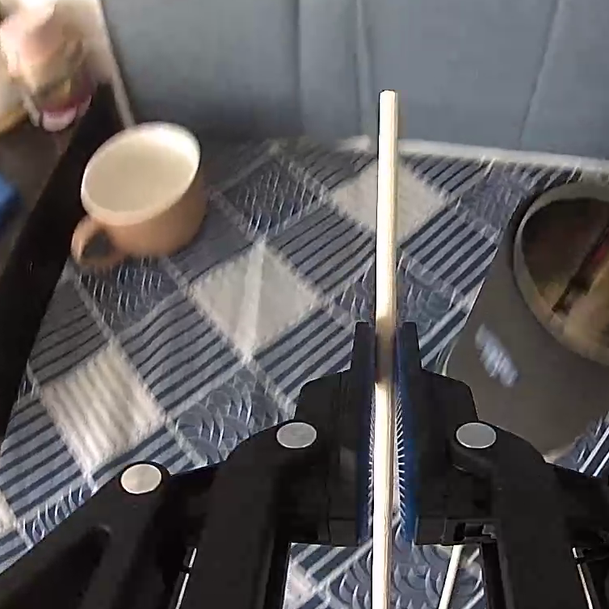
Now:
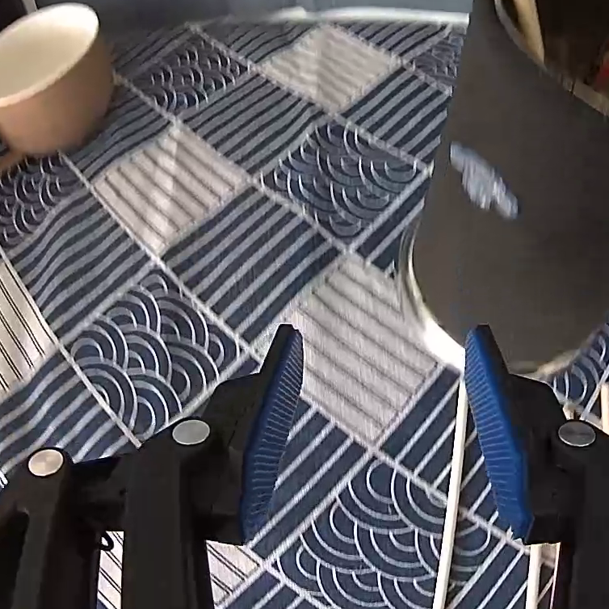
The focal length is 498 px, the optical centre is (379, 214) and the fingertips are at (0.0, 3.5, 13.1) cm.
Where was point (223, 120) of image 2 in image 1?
[301, 243]
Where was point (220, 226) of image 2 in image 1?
[299, 337]
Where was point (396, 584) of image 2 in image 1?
out of view
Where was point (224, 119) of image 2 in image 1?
[302, 241]
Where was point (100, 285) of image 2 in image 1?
[199, 375]
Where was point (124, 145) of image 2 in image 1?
[218, 256]
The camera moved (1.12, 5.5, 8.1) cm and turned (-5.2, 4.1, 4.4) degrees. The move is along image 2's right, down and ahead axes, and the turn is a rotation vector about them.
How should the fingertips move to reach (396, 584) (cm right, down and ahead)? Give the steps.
In image 1: out of view, so can't triangulate
Estimated depth ~ 17.0 cm
Right of the camera ~ 0.7 cm
Down from the camera ~ 15.9 cm
Offset = (right, down, depth) - fingertips = (0.7, 15.9, 17.0) - (0.0, 3.5, 13.1) = (0.7, 12.4, 3.9) cm
Would closing now pinch that exact spot? no
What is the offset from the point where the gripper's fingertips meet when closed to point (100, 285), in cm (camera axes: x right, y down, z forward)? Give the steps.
In image 1: (199, 375)
Lens distortion: too large to triangulate
Estimated depth ~ 23.7 cm
Right of the camera ~ -15.1 cm
Down from the camera ~ 3.8 cm
Offset = (right, down, depth) - fingertips = (-15.1, 3.8, 23.7) - (0.0, 3.5, 13.1) = (-15.1, 0.3, 10.6) cm
Would closing now pinch that exact spot? no
